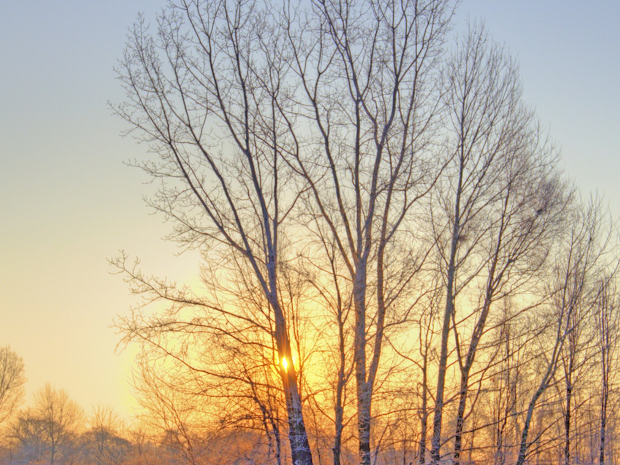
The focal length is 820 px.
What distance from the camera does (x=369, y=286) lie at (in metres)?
14.9

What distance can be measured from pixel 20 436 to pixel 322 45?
43649 millimetres

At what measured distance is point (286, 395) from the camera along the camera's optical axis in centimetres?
1437

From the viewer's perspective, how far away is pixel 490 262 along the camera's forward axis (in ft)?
50.9

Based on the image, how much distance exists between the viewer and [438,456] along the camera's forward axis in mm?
14631

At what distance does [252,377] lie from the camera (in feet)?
47.2

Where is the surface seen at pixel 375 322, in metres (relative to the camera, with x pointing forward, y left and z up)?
(14.76, -1.20, -1.65)

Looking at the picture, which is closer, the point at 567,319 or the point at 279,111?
the point at 279,111

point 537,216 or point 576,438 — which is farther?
point 576,438

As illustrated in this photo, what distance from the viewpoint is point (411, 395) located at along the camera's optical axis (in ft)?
48.4

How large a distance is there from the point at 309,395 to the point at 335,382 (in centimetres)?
55

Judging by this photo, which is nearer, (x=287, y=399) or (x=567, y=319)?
(x=287, y=399)

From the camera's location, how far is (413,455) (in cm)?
1550

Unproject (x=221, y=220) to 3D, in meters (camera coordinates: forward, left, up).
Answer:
(14.73, 1.59, 0.21)

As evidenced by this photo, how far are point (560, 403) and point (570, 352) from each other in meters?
1.36

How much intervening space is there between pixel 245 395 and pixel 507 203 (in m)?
6.15

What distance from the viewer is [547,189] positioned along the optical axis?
16341mm

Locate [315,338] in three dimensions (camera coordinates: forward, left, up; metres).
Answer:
(14.79, -0.11, -1.93)

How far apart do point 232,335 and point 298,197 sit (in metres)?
2.78

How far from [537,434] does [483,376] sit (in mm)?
3350

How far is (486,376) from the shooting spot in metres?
15.2
